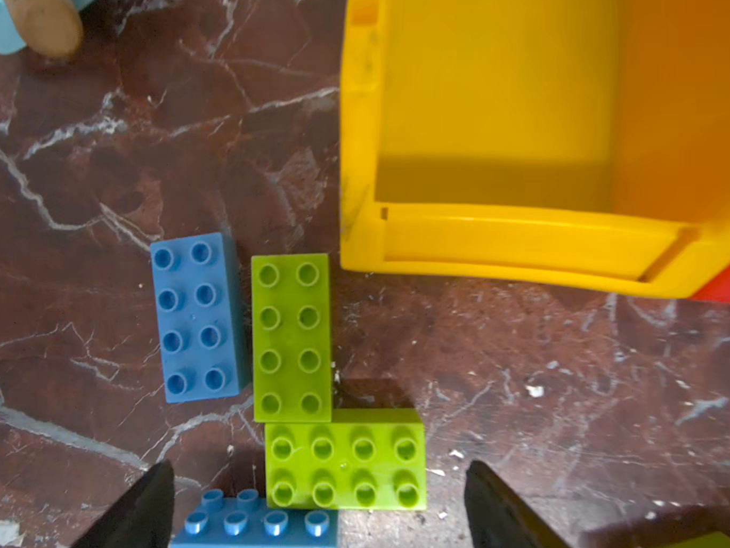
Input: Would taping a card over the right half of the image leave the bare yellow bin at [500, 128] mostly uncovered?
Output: no
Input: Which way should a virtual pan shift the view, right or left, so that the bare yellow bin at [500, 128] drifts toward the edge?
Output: left
